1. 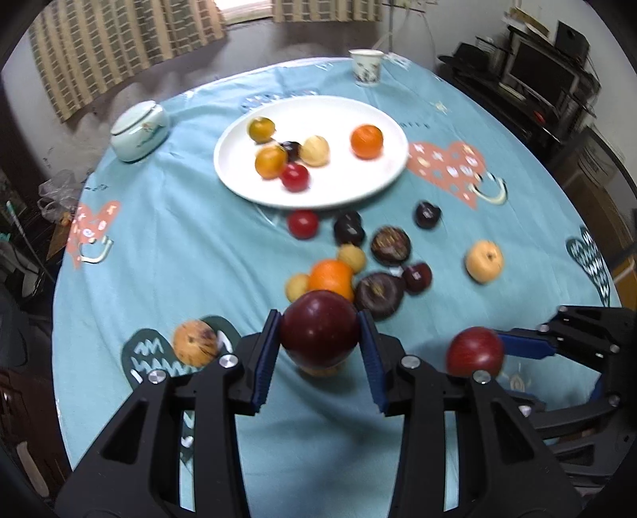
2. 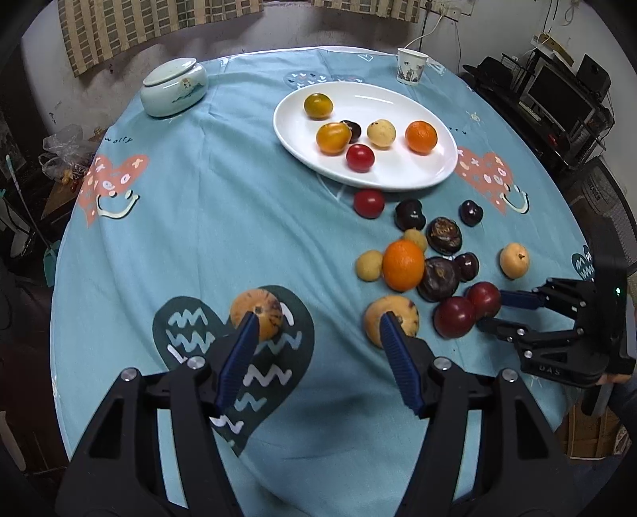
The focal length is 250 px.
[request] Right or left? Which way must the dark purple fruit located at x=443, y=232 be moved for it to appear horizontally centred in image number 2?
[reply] left
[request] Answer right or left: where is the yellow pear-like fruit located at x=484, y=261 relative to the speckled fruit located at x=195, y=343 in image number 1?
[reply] right
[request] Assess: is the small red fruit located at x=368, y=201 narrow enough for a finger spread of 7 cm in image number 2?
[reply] yes
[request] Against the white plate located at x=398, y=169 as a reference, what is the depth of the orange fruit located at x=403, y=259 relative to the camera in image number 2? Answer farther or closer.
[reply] closer
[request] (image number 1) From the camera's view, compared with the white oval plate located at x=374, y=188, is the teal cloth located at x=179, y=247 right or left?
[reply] left
